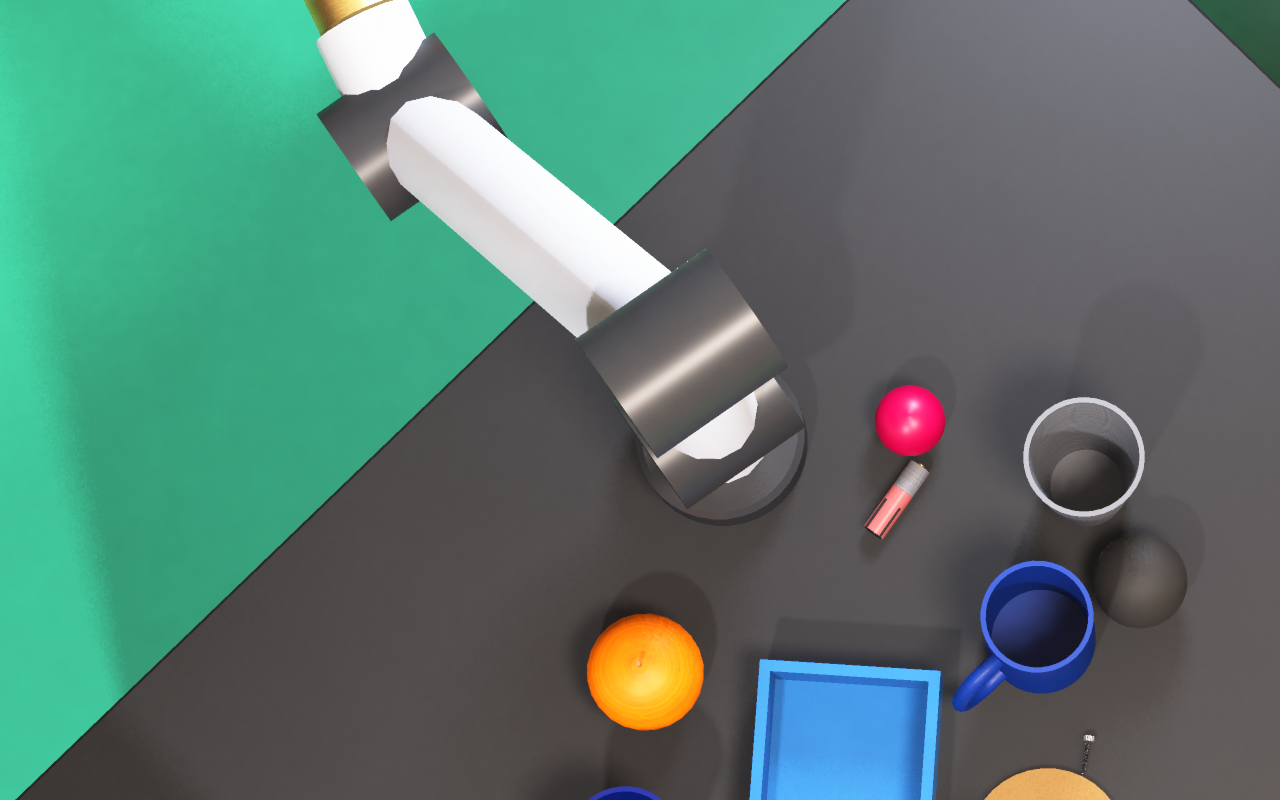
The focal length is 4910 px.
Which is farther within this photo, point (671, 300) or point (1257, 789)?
point (1257, 789)

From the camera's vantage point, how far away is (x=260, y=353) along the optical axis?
3.947 m

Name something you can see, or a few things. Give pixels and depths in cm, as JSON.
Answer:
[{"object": "ball", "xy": [1140, 581], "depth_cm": 291.0}, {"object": "mug", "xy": [1032, 633], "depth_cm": 296.4}]

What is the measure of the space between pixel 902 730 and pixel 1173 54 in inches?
17.67

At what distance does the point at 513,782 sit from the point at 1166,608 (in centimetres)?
41.0

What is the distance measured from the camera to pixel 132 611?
3.921 metres

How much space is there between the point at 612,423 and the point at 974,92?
0.993ft

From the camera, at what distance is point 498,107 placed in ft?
12.996

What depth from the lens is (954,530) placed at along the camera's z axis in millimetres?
2984

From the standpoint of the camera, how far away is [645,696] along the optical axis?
292.4 cm

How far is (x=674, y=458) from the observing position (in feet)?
9.395

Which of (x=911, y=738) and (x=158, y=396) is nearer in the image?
(x=911, y=738)

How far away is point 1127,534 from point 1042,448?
0.094 metres

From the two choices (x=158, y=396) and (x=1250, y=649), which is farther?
(x=158, y=396)

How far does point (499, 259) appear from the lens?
2.749 meters

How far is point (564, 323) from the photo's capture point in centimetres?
269.1

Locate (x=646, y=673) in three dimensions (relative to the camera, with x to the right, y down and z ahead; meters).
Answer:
(0.004, 0.163, 2.923)

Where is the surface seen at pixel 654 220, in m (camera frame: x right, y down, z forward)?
(0.009, -0.111, 3.036)
